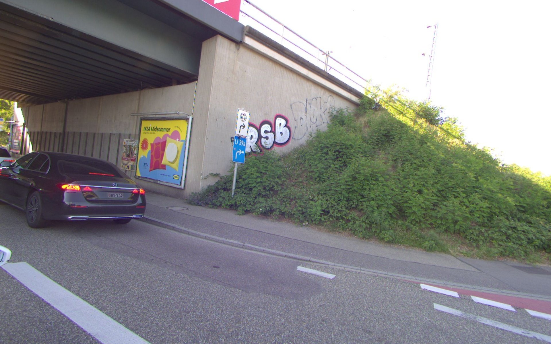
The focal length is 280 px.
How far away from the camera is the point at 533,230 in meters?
8.13

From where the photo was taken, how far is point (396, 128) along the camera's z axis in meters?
12.9

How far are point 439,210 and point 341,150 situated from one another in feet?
13.3

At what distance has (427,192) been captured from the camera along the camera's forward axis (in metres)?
8.15

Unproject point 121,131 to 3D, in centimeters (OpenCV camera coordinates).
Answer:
(-793, -236, 1450)

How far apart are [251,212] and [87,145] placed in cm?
1332

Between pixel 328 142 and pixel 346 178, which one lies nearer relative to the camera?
pixel 346 178

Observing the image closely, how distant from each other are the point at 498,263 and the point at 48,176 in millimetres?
10313

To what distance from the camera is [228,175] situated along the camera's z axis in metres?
10.8

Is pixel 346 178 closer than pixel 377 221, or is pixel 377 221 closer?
pixel 377 221

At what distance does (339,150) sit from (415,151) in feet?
9.51

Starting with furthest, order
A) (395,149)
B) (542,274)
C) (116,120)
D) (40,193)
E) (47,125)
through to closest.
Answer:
(47,125) → (116,120) → (395,149) → (542,274) → (40,193)

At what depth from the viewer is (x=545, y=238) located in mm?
7940

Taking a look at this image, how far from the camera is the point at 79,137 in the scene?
704 inches

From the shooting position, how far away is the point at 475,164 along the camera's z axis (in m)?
10.3

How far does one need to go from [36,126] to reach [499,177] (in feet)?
102

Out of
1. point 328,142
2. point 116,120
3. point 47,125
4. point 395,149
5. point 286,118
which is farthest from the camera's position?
point 47,125

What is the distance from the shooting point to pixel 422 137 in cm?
1229

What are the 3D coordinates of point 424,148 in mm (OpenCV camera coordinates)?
(5585, -1137, 10722)

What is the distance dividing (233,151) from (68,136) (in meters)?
14.4

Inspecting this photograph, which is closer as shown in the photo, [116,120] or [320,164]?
[320,164]

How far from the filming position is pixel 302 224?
8.46 meters

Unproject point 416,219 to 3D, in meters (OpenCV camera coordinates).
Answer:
(4.02, 1.09, 8.13)
